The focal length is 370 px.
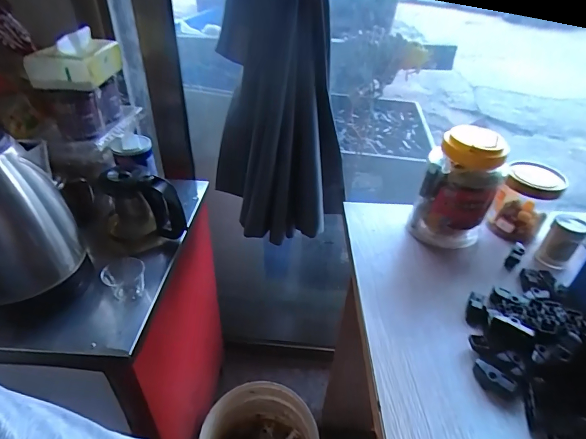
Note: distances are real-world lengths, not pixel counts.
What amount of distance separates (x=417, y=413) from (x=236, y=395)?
677 millimetres

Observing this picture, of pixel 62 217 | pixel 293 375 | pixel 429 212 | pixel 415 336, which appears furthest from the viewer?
pixel 293 375

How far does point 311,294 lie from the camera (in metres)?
1.367

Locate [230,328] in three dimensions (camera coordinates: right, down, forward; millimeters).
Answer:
(-235, 416, 1414)

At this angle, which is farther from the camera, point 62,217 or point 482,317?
point 62,217

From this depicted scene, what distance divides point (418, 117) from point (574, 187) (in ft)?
3.769

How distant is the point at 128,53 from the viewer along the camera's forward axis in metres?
0.696

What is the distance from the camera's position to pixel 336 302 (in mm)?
1360

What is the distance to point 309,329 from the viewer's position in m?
1.390

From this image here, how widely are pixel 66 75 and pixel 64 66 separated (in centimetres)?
1.2

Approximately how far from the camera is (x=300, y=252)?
1308mm

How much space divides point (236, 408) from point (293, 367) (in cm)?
28.3

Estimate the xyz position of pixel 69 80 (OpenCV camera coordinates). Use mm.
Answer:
(-318, -199, 540)

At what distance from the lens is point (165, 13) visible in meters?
0.618

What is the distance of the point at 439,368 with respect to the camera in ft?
1.356

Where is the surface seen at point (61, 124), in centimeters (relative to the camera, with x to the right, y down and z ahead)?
(-35.1, -14.5, 57.5)

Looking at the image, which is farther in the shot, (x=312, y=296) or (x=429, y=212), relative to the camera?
(x=312, y=296)

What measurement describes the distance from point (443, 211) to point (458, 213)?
0.070ft

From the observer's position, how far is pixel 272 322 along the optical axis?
1404 mm

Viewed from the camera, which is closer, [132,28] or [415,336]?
[415,336]

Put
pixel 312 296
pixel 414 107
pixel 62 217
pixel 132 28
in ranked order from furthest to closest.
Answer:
1. pixel 414 107
2. pixel 312 296
3. pixel 132 28
4. pixel 62 217

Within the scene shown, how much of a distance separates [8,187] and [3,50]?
25.2 cm

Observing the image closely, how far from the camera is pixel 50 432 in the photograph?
23.1 cm
